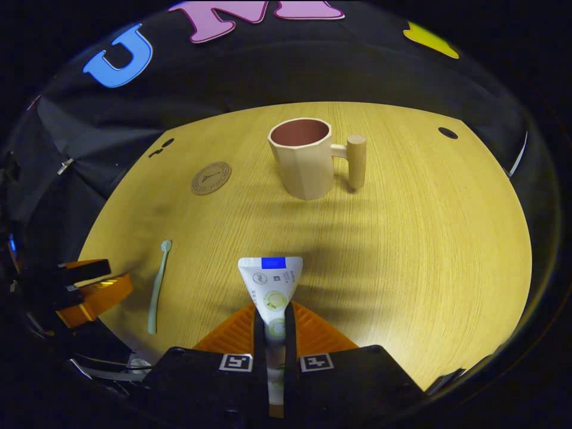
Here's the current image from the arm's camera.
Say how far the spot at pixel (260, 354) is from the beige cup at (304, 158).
0.20 metres

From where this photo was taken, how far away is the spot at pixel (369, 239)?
0.21 metres

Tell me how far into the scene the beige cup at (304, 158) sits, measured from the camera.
0.20 metres

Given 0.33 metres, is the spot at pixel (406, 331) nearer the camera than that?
yep

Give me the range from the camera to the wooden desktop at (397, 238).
0.21 metres

